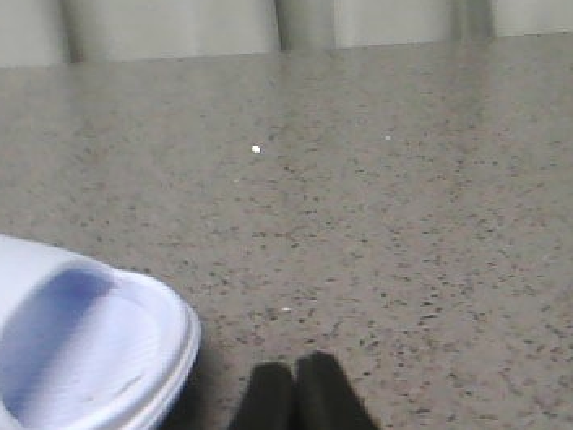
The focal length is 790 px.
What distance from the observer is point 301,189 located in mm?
385

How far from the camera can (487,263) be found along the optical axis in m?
0.307

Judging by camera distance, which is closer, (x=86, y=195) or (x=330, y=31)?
(x=86, y=195)

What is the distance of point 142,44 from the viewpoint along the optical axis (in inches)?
25.10

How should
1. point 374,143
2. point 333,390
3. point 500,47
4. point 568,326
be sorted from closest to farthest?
point 333,390 < point 568,326 < point 374,143 < point 500,47

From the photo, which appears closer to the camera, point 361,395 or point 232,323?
point 361,395

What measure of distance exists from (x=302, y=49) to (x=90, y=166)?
25.3 cm

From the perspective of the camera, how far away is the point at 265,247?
33.4cm

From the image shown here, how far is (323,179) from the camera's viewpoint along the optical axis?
1.290ft

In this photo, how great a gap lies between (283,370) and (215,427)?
5.35 inches

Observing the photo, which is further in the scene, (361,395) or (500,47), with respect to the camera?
(500,47)

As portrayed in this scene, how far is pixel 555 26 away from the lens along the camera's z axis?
2.019 ft

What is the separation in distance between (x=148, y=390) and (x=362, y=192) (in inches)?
7.39

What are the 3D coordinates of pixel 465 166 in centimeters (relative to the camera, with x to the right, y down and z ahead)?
(8.9, -2.4, 39.4)

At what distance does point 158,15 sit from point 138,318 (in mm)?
416

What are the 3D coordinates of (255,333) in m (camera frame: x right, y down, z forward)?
(-0.011, 0.041, 0.279)

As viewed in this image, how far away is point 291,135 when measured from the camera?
45.4 cm

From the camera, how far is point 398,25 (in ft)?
2.031

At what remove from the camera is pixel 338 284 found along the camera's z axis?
0.302 meters

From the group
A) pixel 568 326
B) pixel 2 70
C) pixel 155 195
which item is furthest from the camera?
pixel 2 70

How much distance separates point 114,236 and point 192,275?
2.19 inches

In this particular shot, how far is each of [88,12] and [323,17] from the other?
187 mm

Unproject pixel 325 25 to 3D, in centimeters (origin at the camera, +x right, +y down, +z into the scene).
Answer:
(3.1, -15.0, 62.6)
